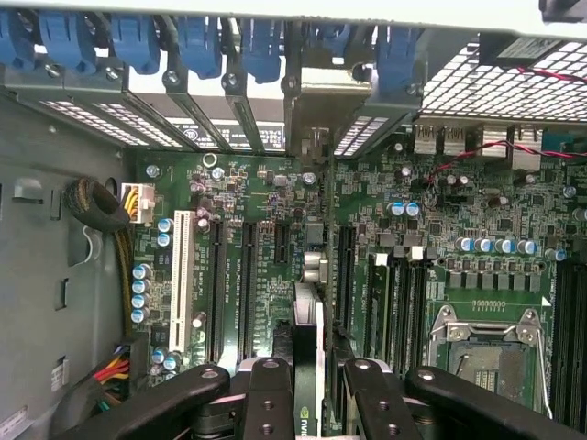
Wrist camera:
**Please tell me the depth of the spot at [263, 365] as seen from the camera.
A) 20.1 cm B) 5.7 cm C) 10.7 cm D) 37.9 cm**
C) 10.7 cm

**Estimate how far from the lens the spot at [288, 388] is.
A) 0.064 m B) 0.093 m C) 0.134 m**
B) 0.093 m

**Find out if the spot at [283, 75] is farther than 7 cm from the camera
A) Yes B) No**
A) Yes

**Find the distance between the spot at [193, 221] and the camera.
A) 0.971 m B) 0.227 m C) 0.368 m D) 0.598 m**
B) 0.227 m

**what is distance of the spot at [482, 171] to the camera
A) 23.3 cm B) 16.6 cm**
A) 23.3 cm

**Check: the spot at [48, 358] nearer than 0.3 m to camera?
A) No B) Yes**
B) Yes

